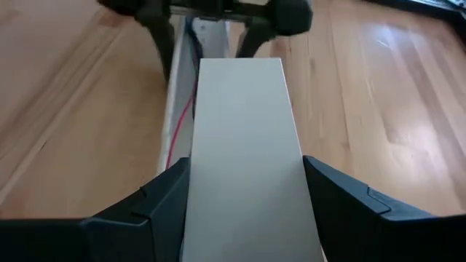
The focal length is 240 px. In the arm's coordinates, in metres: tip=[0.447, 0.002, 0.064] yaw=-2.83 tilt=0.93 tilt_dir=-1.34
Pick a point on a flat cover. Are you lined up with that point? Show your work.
Flat cover: at (244, 152)
Going straight down, the gripper lands at: (255, 171)
Offset right in the picture ≈ -0.007 m
Offset up in the picture ≈ 0.004 m
Picture right, in the arm's axes = (cos(yaw), sin(yaw)) = (cos(-2.83), sin(-2.83)) = (-0.952, -0.307)
Picture up, in the arm's axes = (-sin(yaw), cos(yaw)) = (0.307, -0.952)
Move = offset right · picture right + offset up · picture up = -0.007 · (-0.952, -0.307) + 0.004 · (0.307, -0.952) = (0.008, -0.002) m
Target = tip + move = (0.447, 0.002) + (0.008, -0.002) = (0.455, 0.000) m
Distance to move = √(0.008² + (-0.002)²) = 0.008 m
Lined up (within 0.02 m)? 0.008 < 0.02, so yes
